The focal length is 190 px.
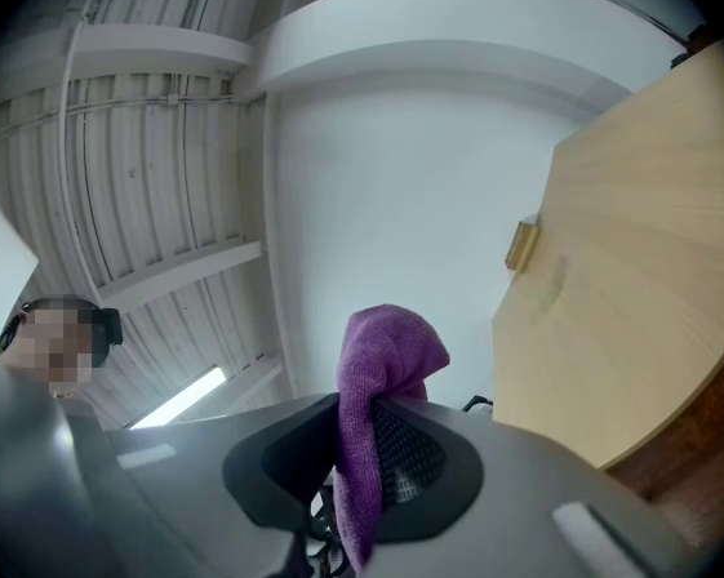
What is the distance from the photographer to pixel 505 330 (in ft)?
2.39

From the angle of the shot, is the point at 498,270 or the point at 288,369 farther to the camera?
the point at 288,369

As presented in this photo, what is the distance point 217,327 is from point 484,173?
239.8 centimetres

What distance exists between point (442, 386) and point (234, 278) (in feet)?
6.81

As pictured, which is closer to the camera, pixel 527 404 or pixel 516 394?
pixel 527 404

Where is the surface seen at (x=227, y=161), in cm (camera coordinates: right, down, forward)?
(-107.2, -103.6, 124.7)

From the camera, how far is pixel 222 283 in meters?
1.62

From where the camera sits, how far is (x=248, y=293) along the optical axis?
1.91 m

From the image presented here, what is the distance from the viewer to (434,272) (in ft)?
3.48

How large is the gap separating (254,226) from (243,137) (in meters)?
0.75

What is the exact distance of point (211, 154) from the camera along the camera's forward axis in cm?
110.8

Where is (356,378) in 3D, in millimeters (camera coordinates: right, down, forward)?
(-3, 45, 93)

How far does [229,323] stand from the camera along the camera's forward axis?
1.80m

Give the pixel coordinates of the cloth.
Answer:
(389, 350)

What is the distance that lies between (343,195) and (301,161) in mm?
425

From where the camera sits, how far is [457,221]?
2.939 feet

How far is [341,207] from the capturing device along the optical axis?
3.897ft

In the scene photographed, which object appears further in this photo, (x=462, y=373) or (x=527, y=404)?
(x=462, y=373)
